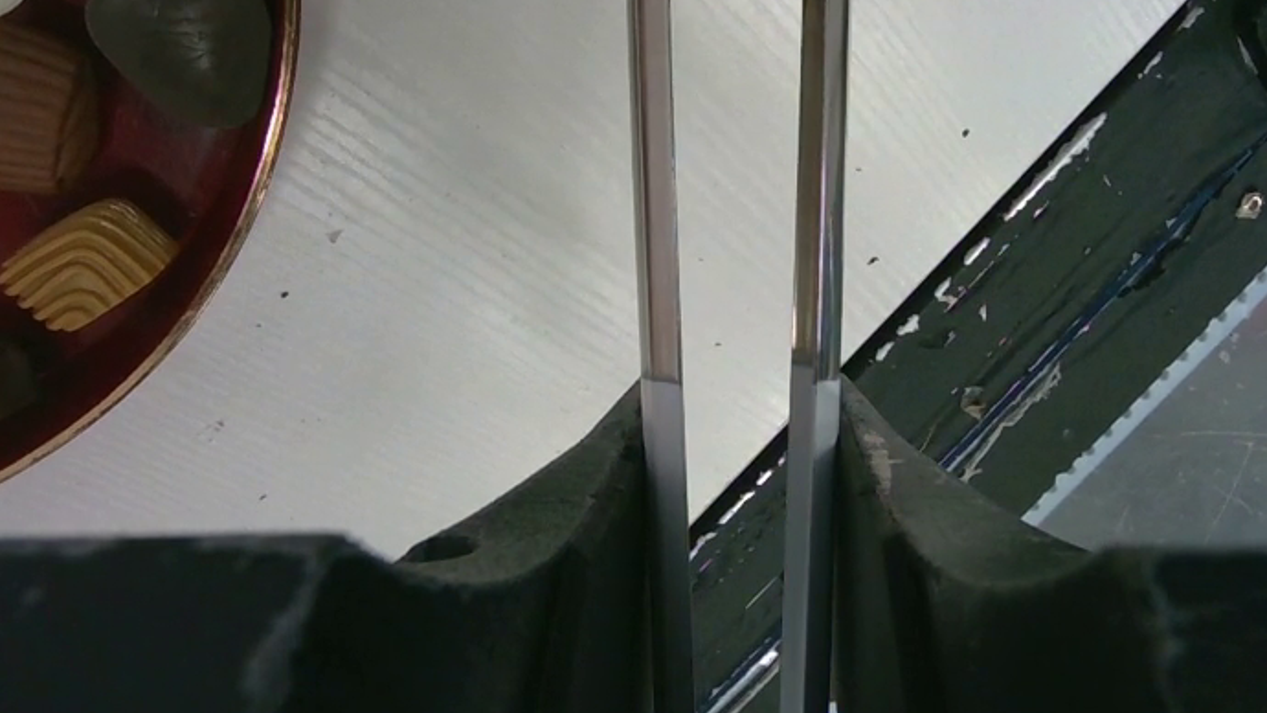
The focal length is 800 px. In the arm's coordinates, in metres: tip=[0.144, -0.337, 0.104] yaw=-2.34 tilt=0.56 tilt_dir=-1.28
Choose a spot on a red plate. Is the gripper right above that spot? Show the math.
Red plate: pixel (193, 173)
Where the gripper would land: (651, 229)
Gap right in the picture ≈ -0.109 m
Gap up in the picture ≈ 0.028 m
Picture right, in the arm's axes = (cos(yaw), sin(yaw)) = (cos(-2.34), sin(-2.34)) = (-0.696, -0.718)
Picture up, in the arm's axes = (-sin(yaw), cos(yaw)) = (0.718, -0.696)
Move = gap right × picture right + gap up × picture up = -0.109 × (-0.696, -0.718) + 0.028 × (0.718, -0.696) = (0.096, 0.059) m
Target = tip + move = (0.144, -0.337) + (0.096, 0.059) = (0.240, -0.278) m
Distance to move = √(0.096² + 0.059²) = 0.113 m
Lined up (within 0.02 m)? 0.113 ≥ 0.02, so no
